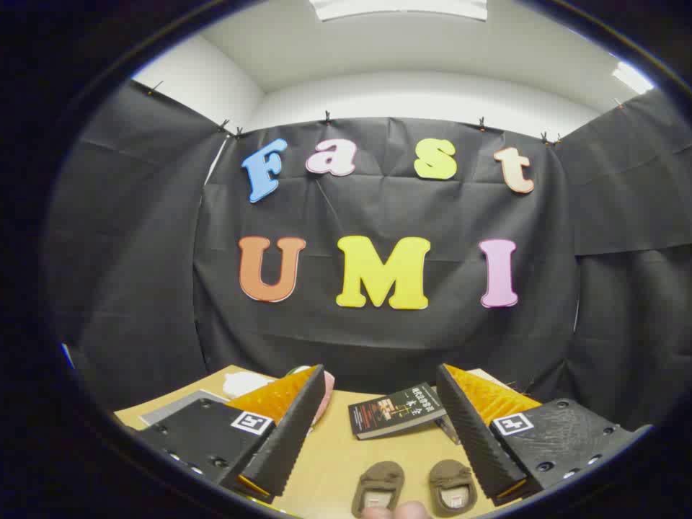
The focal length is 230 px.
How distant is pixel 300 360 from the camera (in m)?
0.868

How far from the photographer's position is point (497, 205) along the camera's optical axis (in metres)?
0.801

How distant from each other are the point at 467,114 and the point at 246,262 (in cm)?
141.6

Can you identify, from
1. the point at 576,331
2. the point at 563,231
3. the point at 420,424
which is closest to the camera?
the point at 420,424

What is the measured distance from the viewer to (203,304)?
99.2cm

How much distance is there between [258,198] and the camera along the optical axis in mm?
1055

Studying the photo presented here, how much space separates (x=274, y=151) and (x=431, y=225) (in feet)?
3.048

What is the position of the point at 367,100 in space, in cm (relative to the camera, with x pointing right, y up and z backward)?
(6.4, 105.0, -102.7)

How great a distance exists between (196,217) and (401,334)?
1.195 m

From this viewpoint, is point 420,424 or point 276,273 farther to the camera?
point 276,273

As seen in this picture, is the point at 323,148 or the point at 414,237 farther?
the point at 323,148

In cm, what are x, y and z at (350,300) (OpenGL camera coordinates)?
(1.5, -18.1, -87.9)

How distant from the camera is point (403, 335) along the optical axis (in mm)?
808

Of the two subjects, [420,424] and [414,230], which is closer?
[420,424]

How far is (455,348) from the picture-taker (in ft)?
2.482

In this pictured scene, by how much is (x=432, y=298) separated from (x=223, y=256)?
966mm

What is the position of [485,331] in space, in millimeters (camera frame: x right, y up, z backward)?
(529, -329, -743)

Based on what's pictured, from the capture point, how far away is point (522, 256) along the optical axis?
2.437 feet

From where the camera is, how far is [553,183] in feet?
2.405

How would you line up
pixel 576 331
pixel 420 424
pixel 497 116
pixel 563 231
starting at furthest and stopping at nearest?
pixel 497 116 → pixel 563 231 → pixel 576 331 → pixel 420 424

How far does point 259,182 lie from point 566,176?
1596 millimetres

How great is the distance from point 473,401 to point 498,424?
3.2cm

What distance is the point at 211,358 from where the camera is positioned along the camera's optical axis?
37.42 inches
